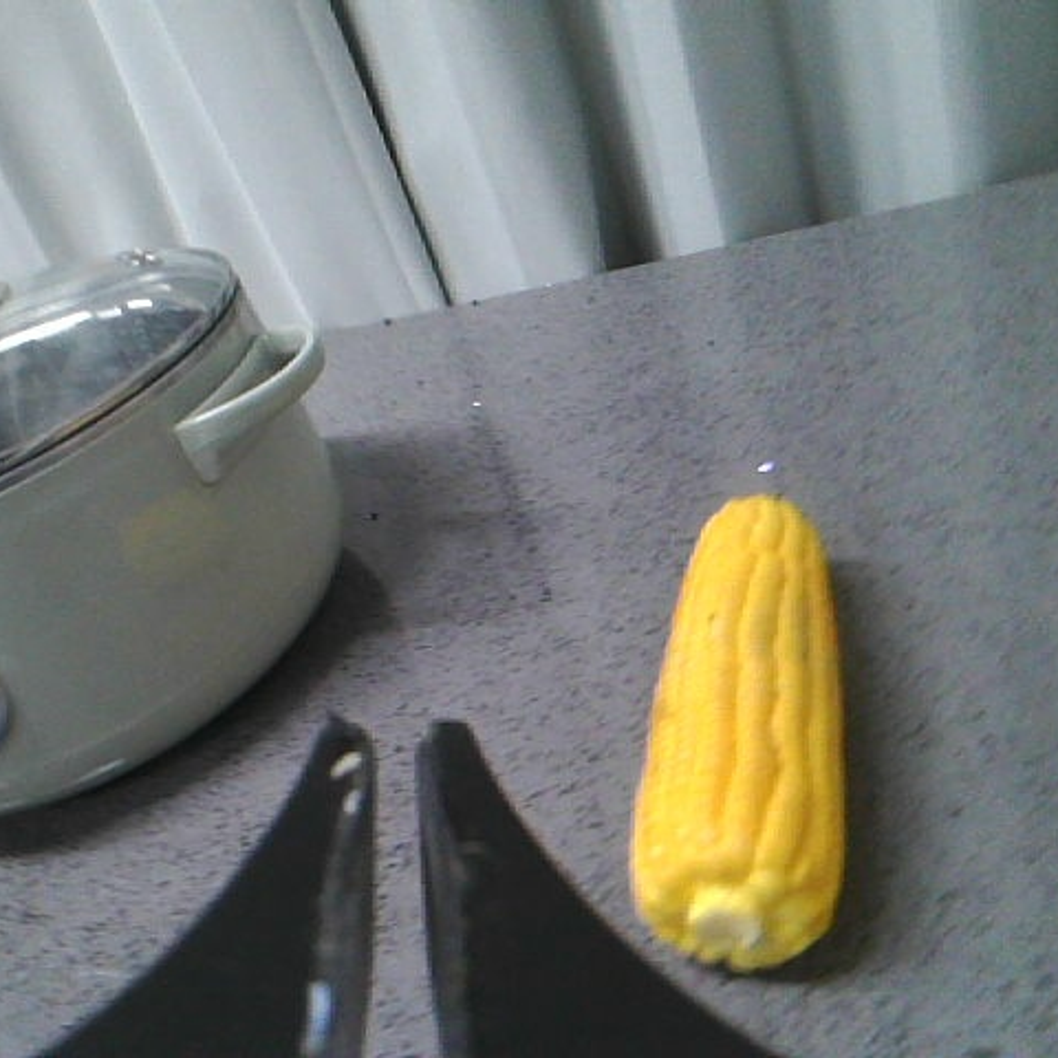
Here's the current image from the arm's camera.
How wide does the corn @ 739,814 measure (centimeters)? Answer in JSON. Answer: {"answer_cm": 4.6}
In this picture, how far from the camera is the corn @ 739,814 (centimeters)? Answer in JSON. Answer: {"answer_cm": 24.8}
